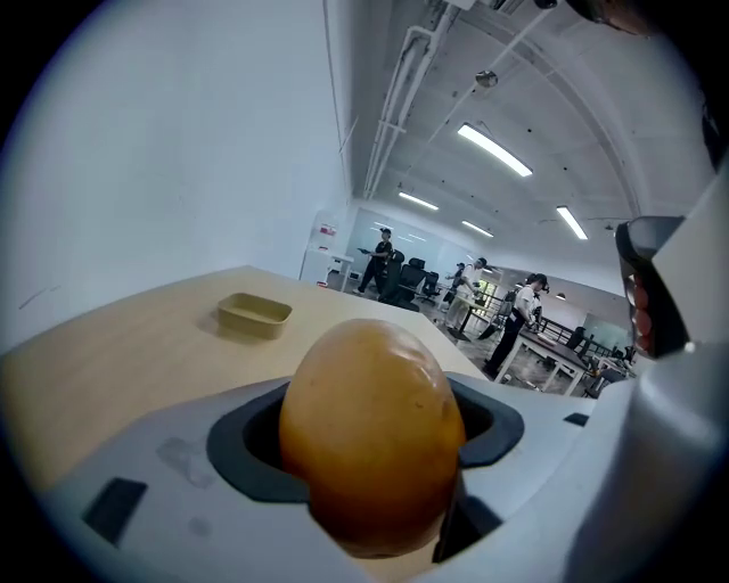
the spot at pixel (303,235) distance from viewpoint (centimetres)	158.1
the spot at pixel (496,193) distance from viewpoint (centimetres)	323.4
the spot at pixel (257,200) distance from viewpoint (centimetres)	68.3
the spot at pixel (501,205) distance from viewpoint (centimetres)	362.1
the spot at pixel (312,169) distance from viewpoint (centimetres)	116.4
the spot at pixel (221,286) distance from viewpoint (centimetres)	47.0
